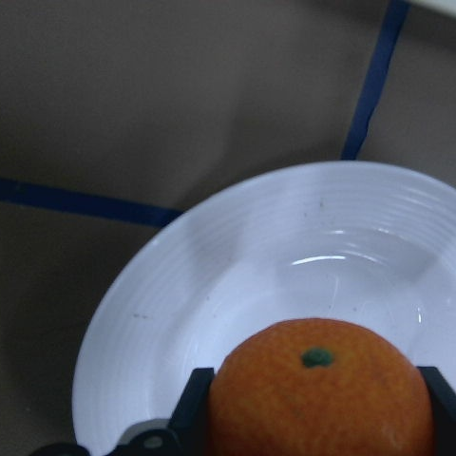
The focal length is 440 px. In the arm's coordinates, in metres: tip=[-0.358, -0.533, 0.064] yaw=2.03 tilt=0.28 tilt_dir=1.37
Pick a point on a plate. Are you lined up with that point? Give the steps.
Plate: pixel (376, 246)
Spot straight below the gripper: (274, 311)
Error right in the image ≈ 0.046 m
Error up in the image ≈ 0.034 m
Image right, in the arm's axes = (cos(yaw), sin(yaw)) = (cos(2.03), sin(2.03)) = (-0.443, 0.896)
Image up, in the arm's axes = (-sin(yaw), cos(yaw)) = (-0.896, -0.443)
Move = error right · image right + error up · image up = 0.046 · (-0.443, 0.896) + 0.034 · (-0.896, -0.443) = (-0.051, 0.026) m
New position = tip + move = (-0.358, -0.533) + (-0.051, 0.026) = (-0.409, -0.507) m
Distance to move = √((-0.051)² + 0.026²) = 0.057 m
Lined up (within 0.02 m)? 0.057 ≥ 0.02, so no
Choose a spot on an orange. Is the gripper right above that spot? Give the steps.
Orange: pixel (311, 387)
Spot straight below the gripper: (274, 311)
Error right in the image ≈ -0.009 m (measured in the arm's xy plane; from this camera angle, the point appears right of the landing spot)
Error up in the image ≈ 0.024 m (measured in the arm's xy plane; from this camera angle, the point appears below the landing spot)
Image right, in the arm's axes = (cos(yaw), sin(yaw)) = (cos(2.03), sin(2.03)) = (-0.443, 0.896)
Image up, in the arm's axes = (-sin(yaw), cos(yaw)) = (-0.896, -0.443)
Move = error right · image right + error up · image up = -0.009 · (-0.443, 0.896) + 0.024 · (-0.896, -0.443) = (-0.018, -0.019) m
New position = tip + move = (-0.358, -0.533) + (-0.018, -0.019) = (-0.376, -0.552) m
Distance to move = √((-0.018)² + (-0.019)²) = 0.026 m
Lined up (within 0.02 m)? 0.026 ≥ 0.02, so no
